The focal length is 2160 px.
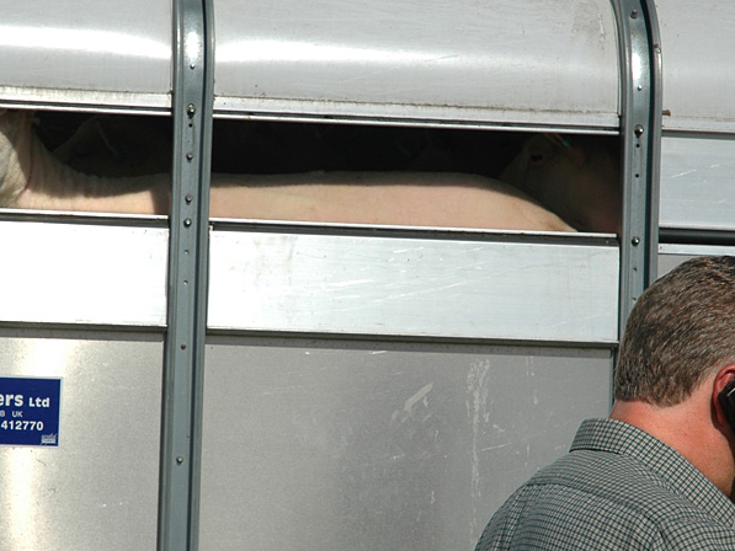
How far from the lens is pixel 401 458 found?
5223mm

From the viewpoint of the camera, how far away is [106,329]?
5080 millimetres

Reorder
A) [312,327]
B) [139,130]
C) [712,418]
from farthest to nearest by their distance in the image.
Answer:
[139,130], [312,327], [712,418]

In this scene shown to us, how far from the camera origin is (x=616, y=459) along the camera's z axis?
3035 mm

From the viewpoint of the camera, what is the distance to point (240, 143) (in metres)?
6.40

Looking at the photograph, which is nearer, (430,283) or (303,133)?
(430,283)

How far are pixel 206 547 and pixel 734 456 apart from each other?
2.24 meters

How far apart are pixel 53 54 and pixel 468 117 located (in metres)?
1.03

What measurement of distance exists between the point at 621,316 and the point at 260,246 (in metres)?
0.91

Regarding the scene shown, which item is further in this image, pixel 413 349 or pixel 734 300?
pixel 413 349

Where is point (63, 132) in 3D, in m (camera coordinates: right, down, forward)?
(-0.89, -0.42, 6.29)

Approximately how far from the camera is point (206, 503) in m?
5.10

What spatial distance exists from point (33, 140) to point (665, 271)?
165 cm

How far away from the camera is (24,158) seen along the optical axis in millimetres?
5422

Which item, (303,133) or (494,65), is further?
(303,133)

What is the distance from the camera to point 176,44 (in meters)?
5.19

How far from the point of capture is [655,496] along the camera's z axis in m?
2.87

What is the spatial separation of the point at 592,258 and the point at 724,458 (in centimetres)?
226

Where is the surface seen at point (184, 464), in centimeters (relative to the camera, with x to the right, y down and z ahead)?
(-43, 44, 507)

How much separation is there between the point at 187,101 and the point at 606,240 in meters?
1.10

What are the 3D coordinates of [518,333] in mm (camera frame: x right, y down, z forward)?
(368, 142, 5246)

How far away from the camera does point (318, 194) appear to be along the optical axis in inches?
225

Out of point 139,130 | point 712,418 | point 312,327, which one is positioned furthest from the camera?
point 139,130
